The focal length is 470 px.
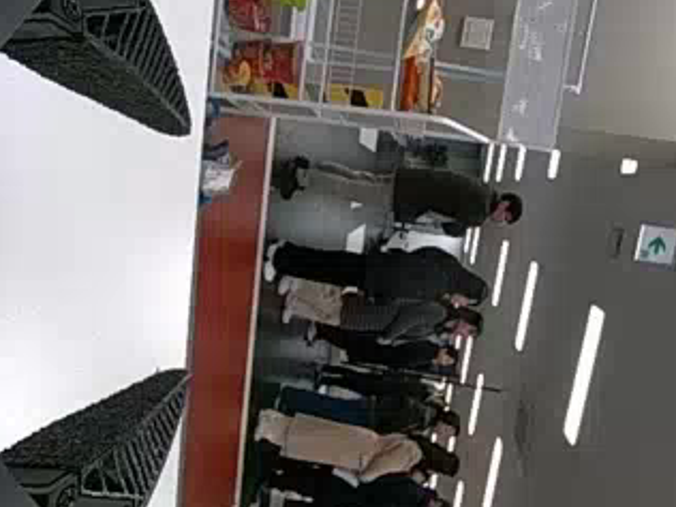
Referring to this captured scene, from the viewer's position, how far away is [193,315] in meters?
2.493

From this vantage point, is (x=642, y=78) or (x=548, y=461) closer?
(x=642, y=78)

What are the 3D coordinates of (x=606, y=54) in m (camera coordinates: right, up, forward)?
(1.125, 0.835, 1.840)

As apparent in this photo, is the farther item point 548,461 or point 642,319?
point 548,461

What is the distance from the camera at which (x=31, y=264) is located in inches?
12.70

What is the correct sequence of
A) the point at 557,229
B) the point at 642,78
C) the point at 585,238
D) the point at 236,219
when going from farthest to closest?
the point at 557,229 > the point at 585,238 > the point at 236,219 > the point at 642,78

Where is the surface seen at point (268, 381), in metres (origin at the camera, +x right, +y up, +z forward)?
(-0.569, -1.069, 3.911)

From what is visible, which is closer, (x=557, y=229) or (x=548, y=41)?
(x=548, y=41)

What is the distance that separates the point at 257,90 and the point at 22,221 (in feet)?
4.445

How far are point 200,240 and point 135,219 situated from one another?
2.076 m

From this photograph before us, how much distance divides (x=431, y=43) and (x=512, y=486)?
584.2cm

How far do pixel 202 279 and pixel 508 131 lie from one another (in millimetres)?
1736

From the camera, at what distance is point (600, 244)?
4103 mm

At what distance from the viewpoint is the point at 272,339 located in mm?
3872

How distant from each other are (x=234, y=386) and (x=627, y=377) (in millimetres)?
2832

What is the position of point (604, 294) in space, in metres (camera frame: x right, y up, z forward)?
(2.322, -0.355, 3.850)

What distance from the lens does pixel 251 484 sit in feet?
12.653

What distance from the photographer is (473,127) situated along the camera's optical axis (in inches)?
79.92

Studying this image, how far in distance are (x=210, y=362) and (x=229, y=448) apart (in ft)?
2.839

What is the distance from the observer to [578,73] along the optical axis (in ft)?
5.788

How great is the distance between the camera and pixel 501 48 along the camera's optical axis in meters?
1.922

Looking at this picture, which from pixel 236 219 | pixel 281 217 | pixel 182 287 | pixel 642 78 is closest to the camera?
pixel 182 287

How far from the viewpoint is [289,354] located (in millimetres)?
4446
